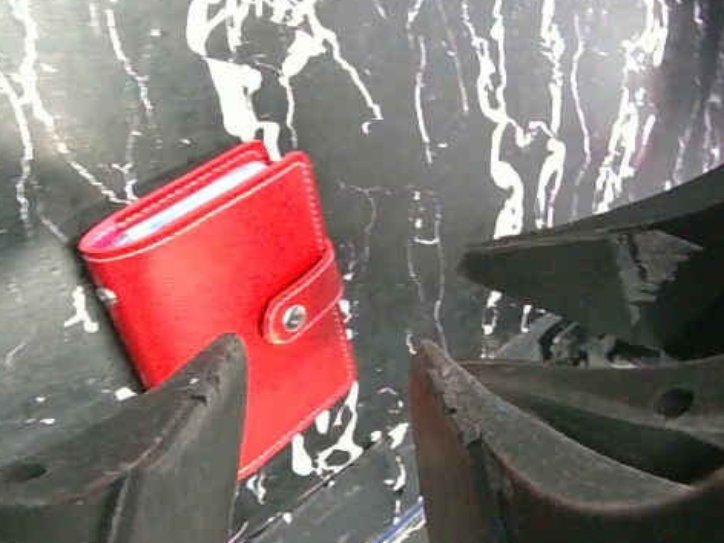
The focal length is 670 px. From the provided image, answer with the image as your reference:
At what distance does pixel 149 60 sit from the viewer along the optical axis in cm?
19.2

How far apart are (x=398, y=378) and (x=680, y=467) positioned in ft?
0.563

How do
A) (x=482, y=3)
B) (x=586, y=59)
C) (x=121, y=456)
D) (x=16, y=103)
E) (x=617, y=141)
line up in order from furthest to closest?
(x=617, y=141), (x=586, y=59), (x=482, y=3), (x=16, y=103), (x=121, y=456)

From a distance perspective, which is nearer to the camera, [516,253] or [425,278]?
[516,253]

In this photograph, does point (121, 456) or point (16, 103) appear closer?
point (121, 456)

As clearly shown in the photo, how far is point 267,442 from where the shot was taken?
24.8 centimetres

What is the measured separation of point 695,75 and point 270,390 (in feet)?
1.279

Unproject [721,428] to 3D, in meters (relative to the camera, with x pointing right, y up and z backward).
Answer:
(0.077, -0.034, -0.145)

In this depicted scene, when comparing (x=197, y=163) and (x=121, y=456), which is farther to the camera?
(x=197, y=163)

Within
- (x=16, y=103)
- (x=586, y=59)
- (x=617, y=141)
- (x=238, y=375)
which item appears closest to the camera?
(x=238, y=375)

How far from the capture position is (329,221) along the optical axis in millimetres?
261

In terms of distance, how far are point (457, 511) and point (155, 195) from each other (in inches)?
6.03

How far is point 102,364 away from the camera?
210 mm

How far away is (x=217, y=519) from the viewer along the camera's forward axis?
10.1cm

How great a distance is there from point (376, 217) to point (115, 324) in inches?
4.69

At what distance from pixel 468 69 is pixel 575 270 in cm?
11.5

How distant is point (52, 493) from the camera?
5.9cm

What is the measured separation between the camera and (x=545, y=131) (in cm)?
35.1

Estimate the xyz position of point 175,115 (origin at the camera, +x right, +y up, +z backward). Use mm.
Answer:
(-58, 48, -203)

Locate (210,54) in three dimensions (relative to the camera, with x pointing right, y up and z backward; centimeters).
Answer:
(-4.7, 6.8, -20.5)

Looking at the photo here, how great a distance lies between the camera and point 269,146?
231mm

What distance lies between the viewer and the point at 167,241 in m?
0.192

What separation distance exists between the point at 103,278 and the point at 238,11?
93 mm
